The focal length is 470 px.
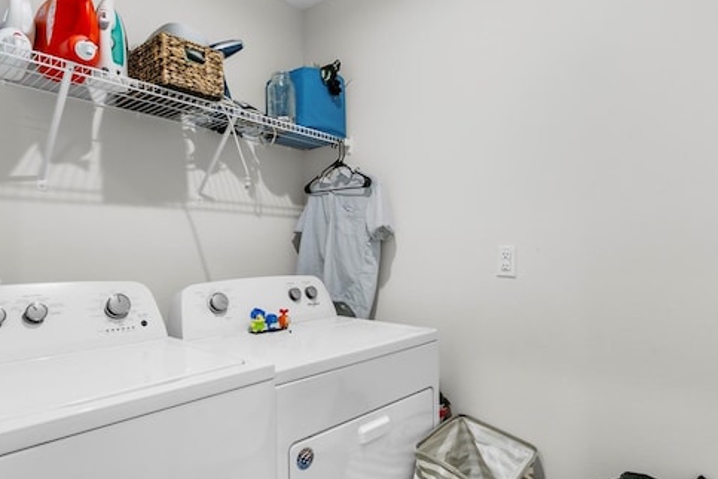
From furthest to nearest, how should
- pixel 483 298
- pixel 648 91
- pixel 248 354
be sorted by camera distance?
1. pixel 483 298
2. pixel 648 91
3. pixel 248 354

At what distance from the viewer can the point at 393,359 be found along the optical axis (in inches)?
57.5

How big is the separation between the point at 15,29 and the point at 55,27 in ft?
0.36

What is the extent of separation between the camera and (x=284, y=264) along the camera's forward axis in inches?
88.6

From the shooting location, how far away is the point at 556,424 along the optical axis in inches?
63.3

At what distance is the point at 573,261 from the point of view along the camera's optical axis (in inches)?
62.5

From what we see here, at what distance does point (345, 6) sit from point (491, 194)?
120 centimetres

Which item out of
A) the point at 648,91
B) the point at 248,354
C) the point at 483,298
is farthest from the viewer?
the point at 483,298

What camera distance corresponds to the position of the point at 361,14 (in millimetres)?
2205

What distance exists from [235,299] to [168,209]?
0.50 metres

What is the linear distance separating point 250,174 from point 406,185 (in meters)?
0.70

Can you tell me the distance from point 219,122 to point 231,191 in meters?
0.32

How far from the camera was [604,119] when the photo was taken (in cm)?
155

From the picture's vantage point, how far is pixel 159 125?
70.5 inches

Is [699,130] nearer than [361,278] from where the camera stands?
Yes

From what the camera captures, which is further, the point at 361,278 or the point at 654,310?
the point at 361,278

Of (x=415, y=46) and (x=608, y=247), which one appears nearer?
(x=608, y=247)

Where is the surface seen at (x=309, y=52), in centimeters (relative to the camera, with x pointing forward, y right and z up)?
(242, -25, 95)

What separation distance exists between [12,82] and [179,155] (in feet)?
1.91

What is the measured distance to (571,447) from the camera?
1.58 metres

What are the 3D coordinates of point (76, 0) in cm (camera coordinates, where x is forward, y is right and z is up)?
(131, -80, 68)

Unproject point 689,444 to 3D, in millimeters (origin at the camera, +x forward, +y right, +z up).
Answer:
(1376, 937, -583)

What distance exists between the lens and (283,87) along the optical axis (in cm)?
210
